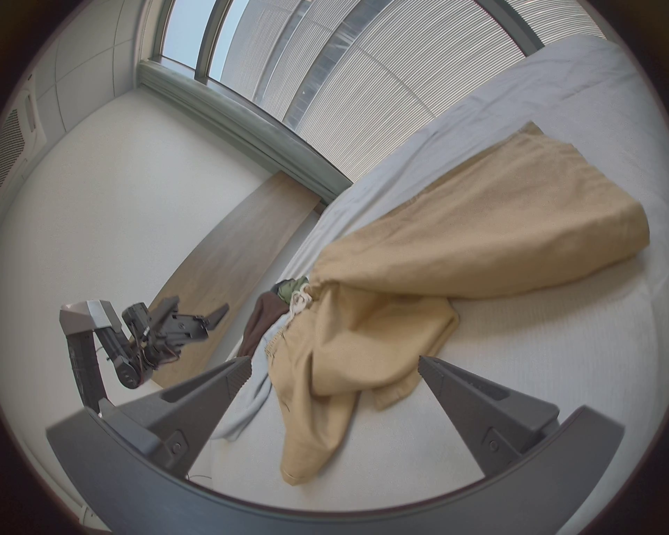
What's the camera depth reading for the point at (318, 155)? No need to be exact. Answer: The depth is 112 centimeters.
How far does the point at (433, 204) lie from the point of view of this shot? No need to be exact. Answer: Around 20 centimeters.
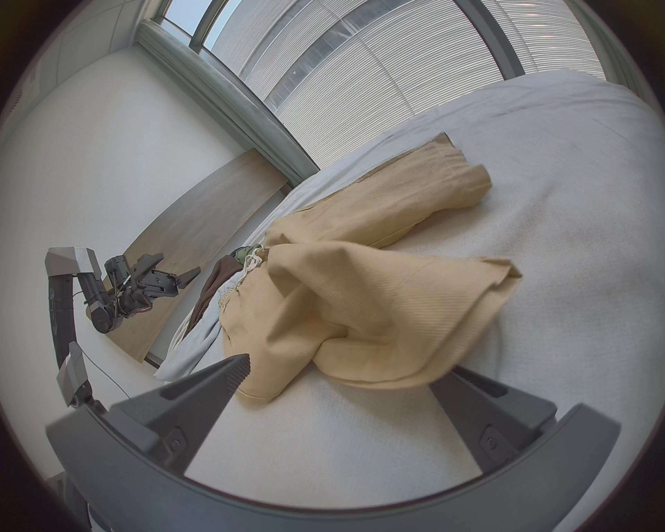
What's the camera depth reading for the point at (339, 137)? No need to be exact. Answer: The depth is 104 centimeters.
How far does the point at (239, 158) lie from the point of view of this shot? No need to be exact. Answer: Around 108 centimeters.
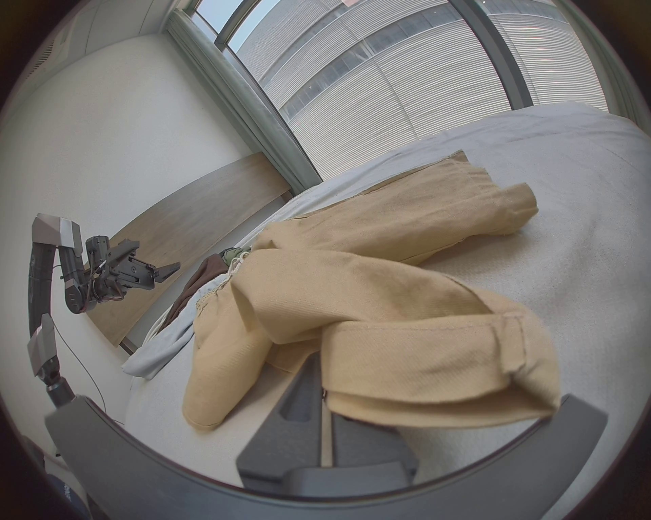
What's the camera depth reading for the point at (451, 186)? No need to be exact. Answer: The depth is 14 centimeters.
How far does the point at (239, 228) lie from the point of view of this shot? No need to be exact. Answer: Around 106 centimeters.
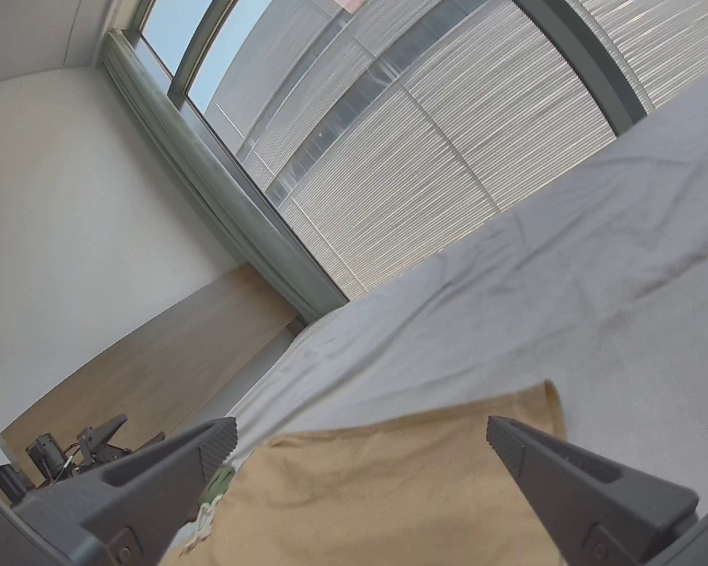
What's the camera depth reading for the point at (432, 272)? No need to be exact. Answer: The depth is 74 centimeters.
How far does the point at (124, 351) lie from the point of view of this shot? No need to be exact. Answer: Around 80 centimeters.
